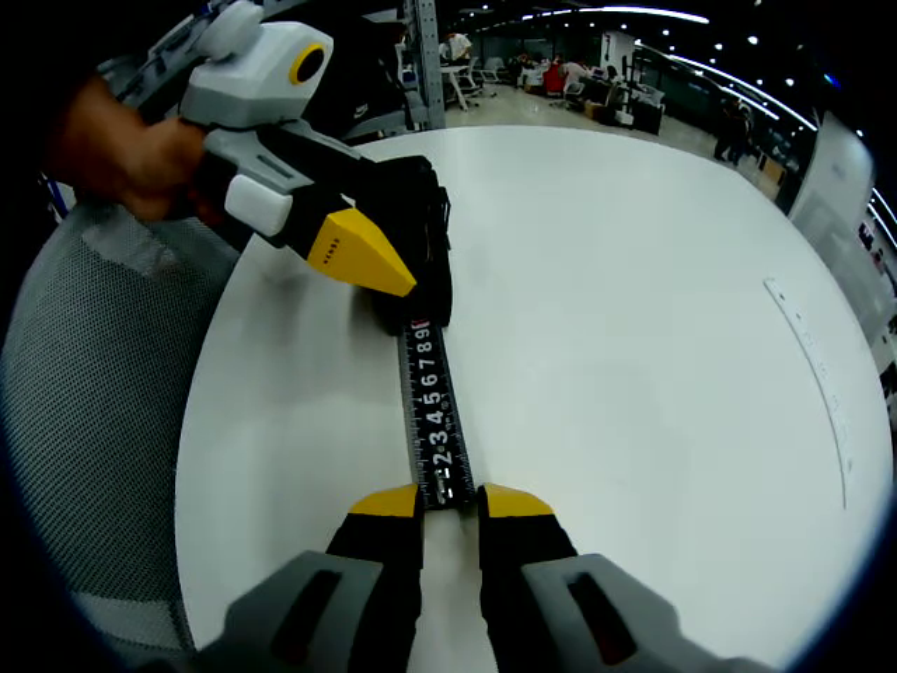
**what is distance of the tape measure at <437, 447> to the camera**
125 millimetres

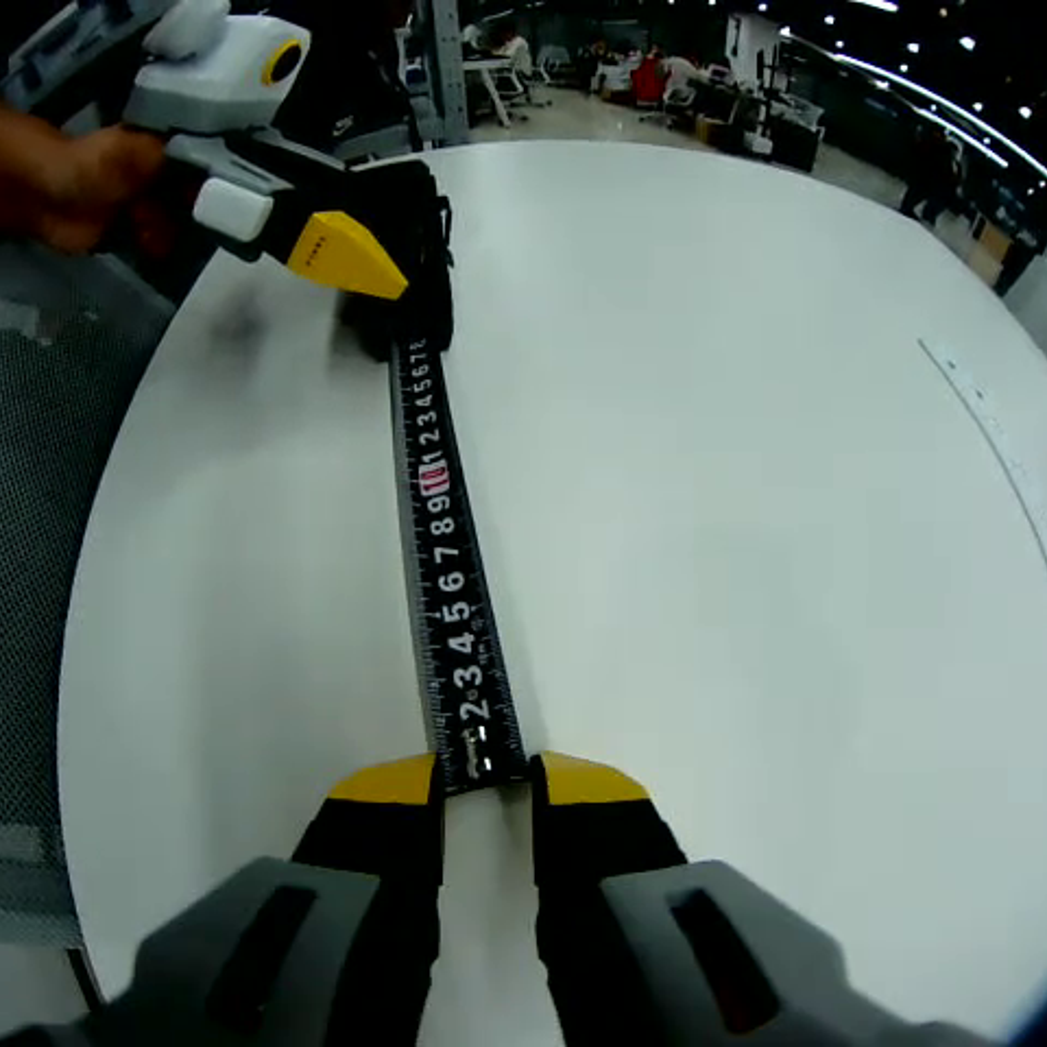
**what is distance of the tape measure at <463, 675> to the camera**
127 millimetres

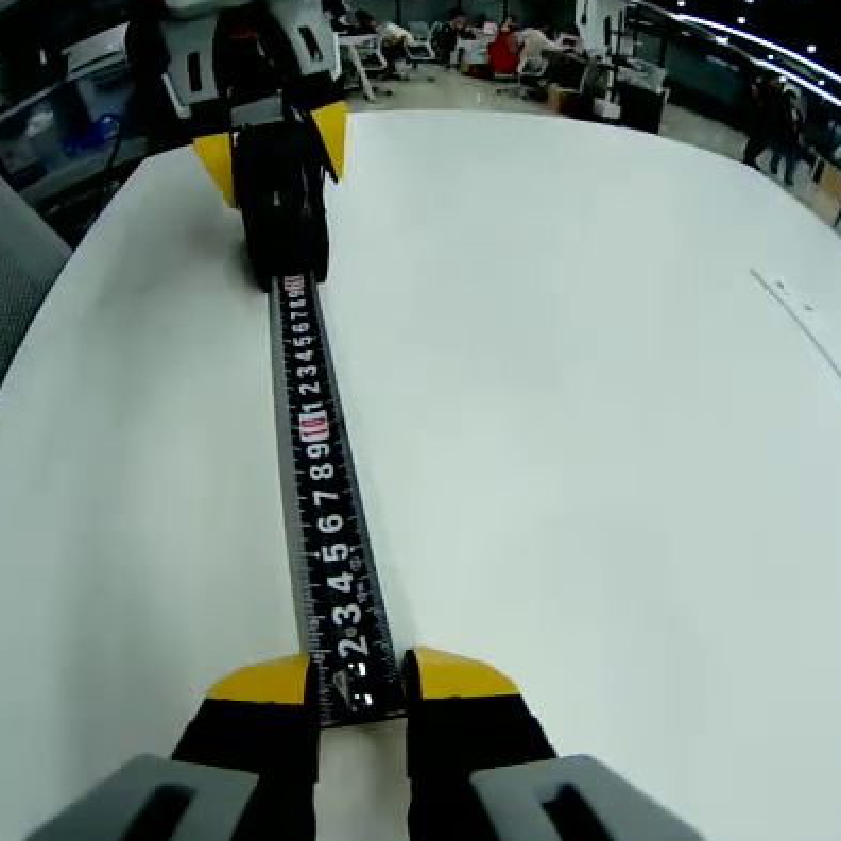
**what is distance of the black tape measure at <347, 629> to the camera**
121 millimetres

